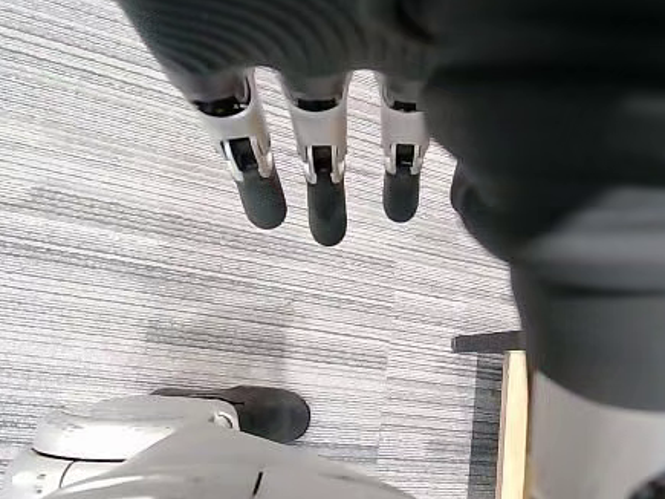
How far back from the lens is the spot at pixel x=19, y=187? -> Approx. 50.0 centimeters.
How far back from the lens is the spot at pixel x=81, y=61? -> Approx. 53.8 centimeters.
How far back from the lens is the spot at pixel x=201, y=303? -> Approx. 52.2 centimeters.
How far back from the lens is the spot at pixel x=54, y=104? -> Approx. 52.3 centimeters.
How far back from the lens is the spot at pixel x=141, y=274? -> Approx. 51.2 centimeters.
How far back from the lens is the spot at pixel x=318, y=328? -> Approx. 55.0 centimeters.
